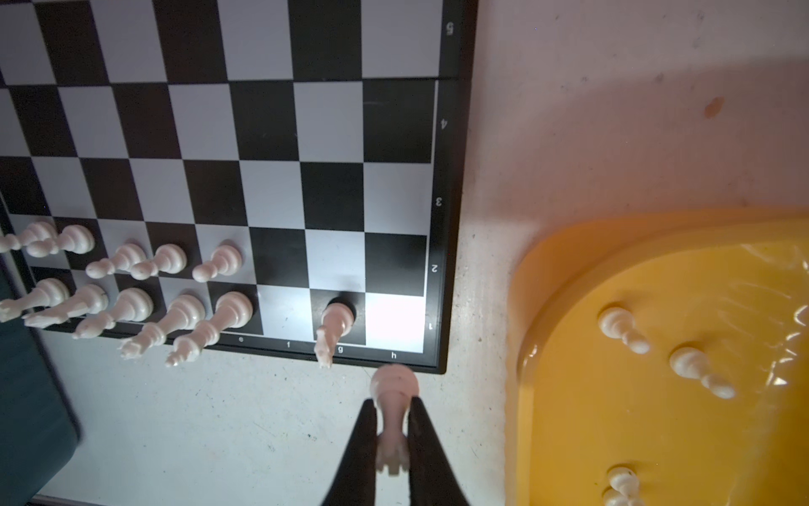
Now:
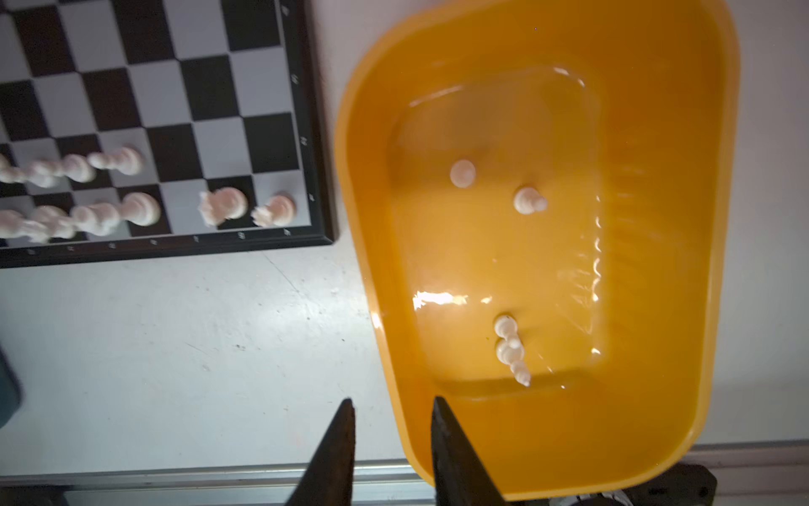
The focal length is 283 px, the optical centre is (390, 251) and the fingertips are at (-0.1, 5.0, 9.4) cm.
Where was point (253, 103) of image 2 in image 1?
[382, 221]
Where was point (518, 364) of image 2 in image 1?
out of view
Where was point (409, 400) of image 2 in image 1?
out of view
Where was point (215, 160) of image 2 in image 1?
[325, 271]
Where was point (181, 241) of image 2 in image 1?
[271, 343]
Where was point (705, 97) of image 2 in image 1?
out of view
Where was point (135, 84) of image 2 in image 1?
[244, 181]
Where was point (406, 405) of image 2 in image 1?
out of view
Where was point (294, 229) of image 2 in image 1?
[403, 353]
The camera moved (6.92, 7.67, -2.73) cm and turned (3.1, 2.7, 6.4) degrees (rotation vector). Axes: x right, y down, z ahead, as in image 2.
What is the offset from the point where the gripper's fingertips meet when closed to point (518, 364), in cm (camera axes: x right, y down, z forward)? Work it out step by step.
Same point in image 1: out of view, so can't triangulate
Depth by eye ≈ 19.2 cm
Right of the camera ≈ 8.7 cm
Down from the camera ≈ 7.1 cm
Offset = (right, down, depth) - fingertips = (8.7, 7.1, 19.2) - (-0.1, 5.0, 9.4) = (8.8, 2.1, 9.8) cm
Between the fingers? no
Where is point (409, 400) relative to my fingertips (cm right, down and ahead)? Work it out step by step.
Same point in image 1: out of view, so can't triangulate
Depth by eye ≈ 17.3 cm
Right of the camera ≈ 1.2 cm
Down from the camera ≈ 8.5 cm
Offset = (right, down, depth) - fingertips = (1.2, 8.5, 17.3) - (-0.1, 5.0, 9.4) = (1.3, 3.5, 7.9) cm
Between the fingers? no
